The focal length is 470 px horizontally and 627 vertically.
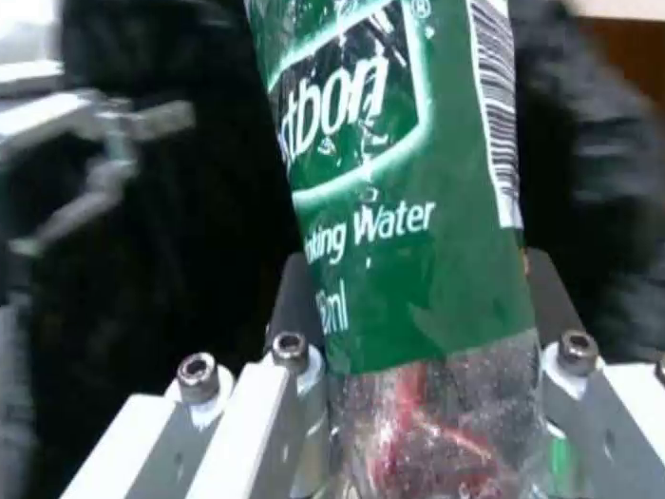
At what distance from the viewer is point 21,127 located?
182mm

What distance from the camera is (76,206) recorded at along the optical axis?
0.680 feet

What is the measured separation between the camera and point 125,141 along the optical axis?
0.22m

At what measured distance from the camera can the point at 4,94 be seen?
8.15 inches

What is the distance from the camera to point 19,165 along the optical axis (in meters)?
0.18

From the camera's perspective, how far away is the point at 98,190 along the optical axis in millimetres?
213

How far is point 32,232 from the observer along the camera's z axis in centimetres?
19.4

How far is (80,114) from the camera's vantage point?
0.20 metres
